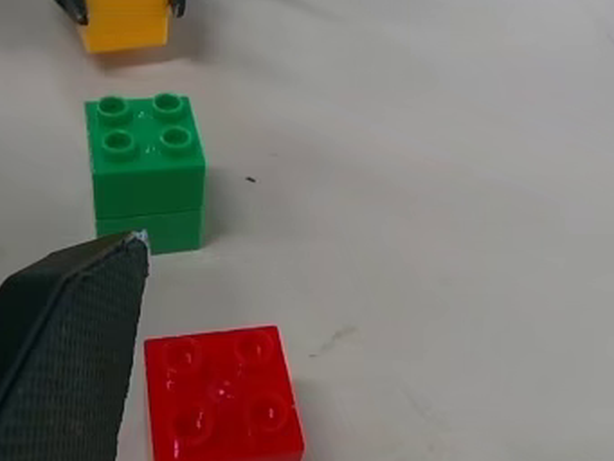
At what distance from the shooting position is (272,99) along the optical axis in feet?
0.913

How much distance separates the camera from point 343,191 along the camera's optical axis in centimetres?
25.6

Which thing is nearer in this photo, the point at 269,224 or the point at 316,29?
the point at 269,224

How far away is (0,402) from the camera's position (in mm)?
63

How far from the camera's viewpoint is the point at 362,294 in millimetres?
231

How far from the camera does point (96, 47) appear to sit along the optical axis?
0.855 ft

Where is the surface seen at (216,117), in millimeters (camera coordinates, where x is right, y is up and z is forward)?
(-34, 43, 268)

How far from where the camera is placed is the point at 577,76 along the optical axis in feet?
1.098

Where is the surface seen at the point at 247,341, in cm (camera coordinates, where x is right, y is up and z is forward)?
(-1.4, -2.6, 17.1)

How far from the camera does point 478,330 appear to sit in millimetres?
228

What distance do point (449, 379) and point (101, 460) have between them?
150mm

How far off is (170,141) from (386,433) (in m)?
0.104

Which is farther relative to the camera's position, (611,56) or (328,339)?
(611,56)

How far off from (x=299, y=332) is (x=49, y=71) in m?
0.140

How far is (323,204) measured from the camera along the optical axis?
0.251 meters

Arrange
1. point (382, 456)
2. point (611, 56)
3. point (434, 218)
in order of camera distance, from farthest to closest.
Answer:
point (611, 56) → point (434, 218) → point (382, 456)

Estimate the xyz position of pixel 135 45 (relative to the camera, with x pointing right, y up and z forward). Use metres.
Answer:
(-0.064, 0.070, 0.266)

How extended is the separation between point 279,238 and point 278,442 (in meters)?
0.093

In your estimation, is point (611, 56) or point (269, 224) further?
point (611, 56)

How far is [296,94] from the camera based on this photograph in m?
0.283

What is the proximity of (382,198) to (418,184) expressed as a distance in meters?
0.017

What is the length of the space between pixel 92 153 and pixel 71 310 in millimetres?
135

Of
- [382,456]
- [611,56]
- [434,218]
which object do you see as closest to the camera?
[382,456]
